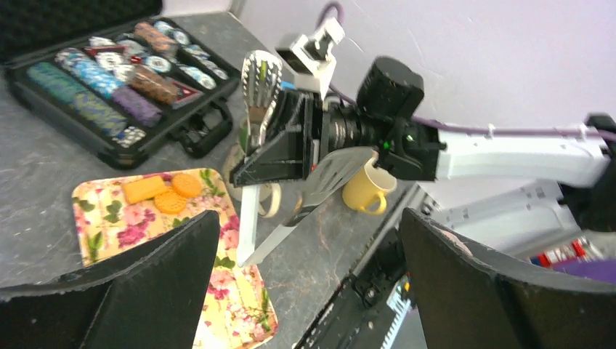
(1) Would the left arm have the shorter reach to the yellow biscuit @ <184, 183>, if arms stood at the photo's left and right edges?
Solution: yes
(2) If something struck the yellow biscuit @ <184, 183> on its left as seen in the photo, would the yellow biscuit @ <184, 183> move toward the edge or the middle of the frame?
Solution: the middle
